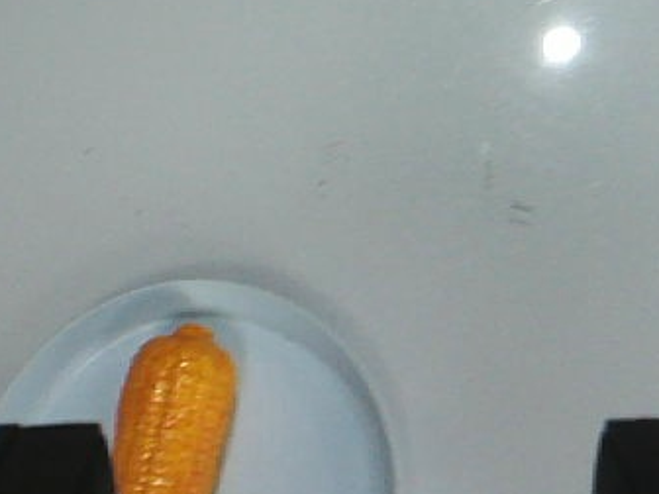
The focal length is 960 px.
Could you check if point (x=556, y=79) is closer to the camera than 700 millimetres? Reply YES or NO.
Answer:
YES
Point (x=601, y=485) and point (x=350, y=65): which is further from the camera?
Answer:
point (x=350, y=65)
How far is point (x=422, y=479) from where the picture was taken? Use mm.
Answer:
401 millimetres
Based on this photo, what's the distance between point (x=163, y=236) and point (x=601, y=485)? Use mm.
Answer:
356 millimetres
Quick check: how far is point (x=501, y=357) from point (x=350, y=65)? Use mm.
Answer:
154 millimetres
